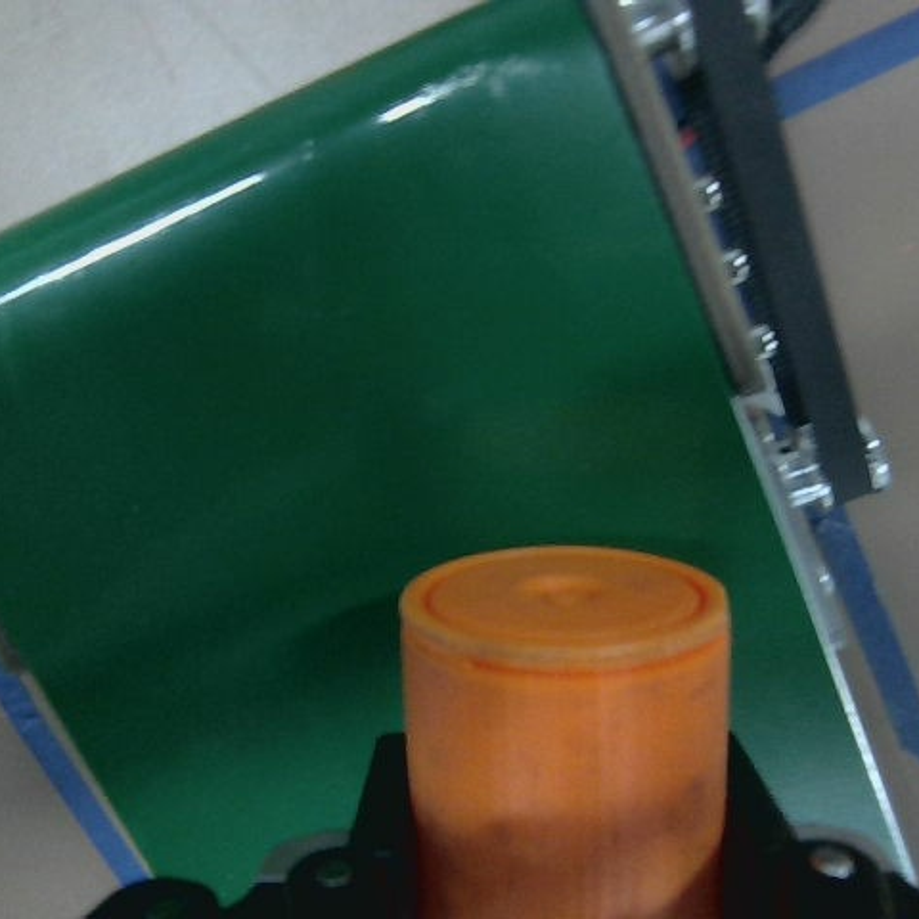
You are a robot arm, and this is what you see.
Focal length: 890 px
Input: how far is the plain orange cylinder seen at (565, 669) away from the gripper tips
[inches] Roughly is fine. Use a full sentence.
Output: Measured at the fingertips, my distance to the plain orange cylinder seen at (565, 669) is 2 inches.
